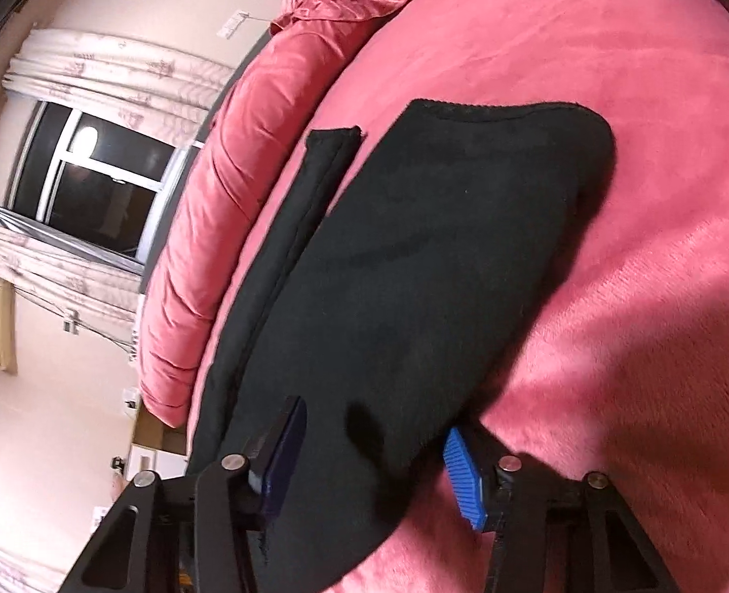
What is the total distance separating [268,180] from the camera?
0.581 m

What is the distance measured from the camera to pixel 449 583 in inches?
2.92

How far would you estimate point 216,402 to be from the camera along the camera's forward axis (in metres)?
0.298

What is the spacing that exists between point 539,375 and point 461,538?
0.063m

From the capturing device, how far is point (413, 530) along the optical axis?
9.8cm

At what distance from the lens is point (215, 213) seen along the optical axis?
56.5 cm

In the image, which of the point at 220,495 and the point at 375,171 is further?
the point at 375,171

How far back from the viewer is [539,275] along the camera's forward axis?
8.8 cm

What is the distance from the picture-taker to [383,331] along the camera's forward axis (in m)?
0.134

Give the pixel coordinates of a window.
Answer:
[98,183]

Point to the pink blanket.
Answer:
[649,218]

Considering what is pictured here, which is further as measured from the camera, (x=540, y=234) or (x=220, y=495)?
(x=540, y=234)

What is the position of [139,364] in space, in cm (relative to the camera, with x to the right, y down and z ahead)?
(-62.5, 17.4, 68.5)

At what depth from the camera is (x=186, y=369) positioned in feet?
2.236

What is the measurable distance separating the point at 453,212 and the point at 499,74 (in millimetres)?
110

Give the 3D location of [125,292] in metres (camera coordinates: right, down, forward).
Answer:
(-1.497, -0.055, 1.546)

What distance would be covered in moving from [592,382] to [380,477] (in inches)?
3.52

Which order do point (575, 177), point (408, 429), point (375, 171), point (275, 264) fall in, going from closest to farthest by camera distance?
point (575, 177) < point (408, 429) < point (375, 171) < point (275, 264)

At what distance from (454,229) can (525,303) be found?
4.3 centimetres
